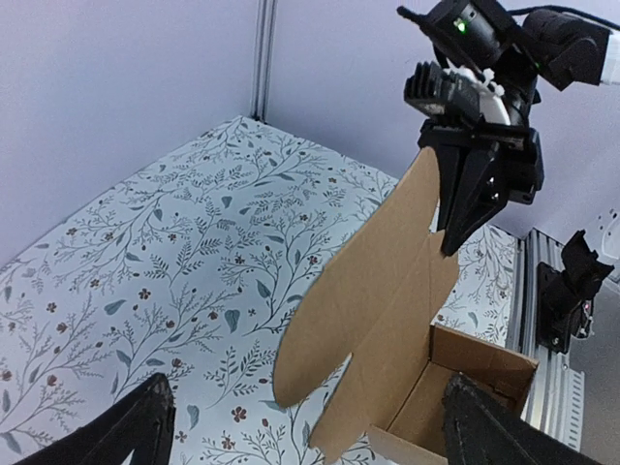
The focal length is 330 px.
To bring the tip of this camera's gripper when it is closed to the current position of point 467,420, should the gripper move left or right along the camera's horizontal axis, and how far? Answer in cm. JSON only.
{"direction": "right", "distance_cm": 4.5}

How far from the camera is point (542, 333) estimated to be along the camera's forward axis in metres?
0.42

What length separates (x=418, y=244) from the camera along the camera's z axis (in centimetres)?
18.8

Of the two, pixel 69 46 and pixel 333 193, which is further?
pixel 333 193

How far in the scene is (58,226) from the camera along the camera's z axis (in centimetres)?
44.9

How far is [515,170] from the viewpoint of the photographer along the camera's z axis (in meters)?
0.22

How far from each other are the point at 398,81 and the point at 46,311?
73.1 cm

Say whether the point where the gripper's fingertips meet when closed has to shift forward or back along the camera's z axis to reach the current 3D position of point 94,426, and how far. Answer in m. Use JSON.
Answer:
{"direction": "back", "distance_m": 0.035}

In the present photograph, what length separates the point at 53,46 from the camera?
31.5 centimetres

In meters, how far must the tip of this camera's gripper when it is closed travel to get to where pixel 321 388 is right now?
0.28

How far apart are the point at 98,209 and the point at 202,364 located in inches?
13.31

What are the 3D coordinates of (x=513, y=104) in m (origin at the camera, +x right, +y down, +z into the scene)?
(0.170, -0.101, 0.223)

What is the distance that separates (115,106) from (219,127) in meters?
0.29

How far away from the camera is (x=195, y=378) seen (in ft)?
1.09

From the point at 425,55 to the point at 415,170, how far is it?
0.52m

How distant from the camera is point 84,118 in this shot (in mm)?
423

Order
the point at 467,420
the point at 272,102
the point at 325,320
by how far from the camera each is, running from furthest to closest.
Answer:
1. the point at 272,102
2. the point at 325,320
3. the point at 467,420

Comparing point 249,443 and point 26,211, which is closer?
point 249,443

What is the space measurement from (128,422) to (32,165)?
0.49 m

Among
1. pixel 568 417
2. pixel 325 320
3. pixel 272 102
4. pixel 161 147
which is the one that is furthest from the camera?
pixel 272 102

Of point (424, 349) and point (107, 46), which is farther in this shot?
point (107, 46)

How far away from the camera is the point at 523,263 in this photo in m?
0.55

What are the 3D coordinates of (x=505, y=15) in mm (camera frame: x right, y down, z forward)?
(165, -176, 202)

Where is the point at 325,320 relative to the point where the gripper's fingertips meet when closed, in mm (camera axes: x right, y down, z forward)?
(7, -15, 36)

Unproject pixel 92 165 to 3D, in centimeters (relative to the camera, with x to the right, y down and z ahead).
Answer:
(-36.7, -10.6, 47.7)

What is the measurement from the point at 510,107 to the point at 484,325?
1.113 ft

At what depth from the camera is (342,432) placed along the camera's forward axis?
0.17m
